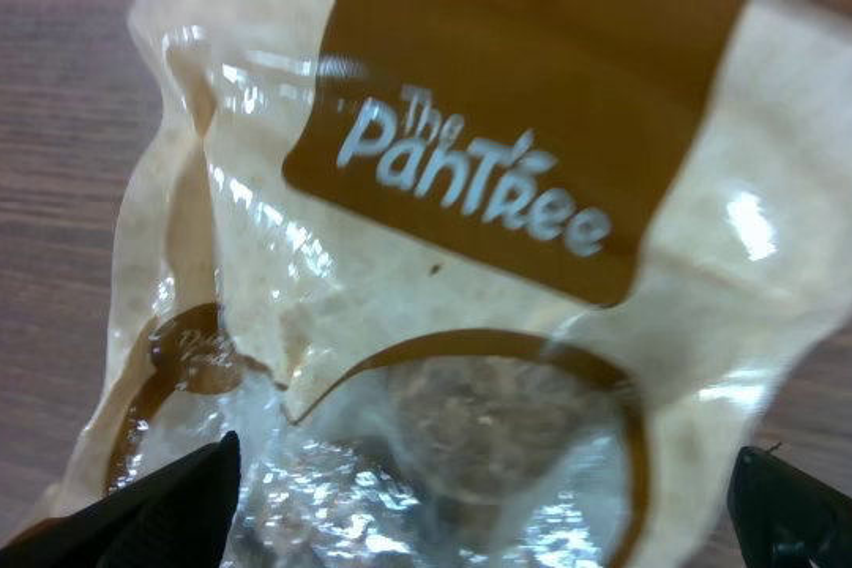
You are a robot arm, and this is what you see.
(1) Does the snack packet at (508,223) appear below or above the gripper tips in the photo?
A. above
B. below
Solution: A. above
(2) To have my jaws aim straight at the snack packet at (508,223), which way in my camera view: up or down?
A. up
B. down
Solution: A. up
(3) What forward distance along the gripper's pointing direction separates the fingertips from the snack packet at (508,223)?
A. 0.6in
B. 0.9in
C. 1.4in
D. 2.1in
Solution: C. 1.4in
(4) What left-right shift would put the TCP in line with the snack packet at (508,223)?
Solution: right: 0.2in
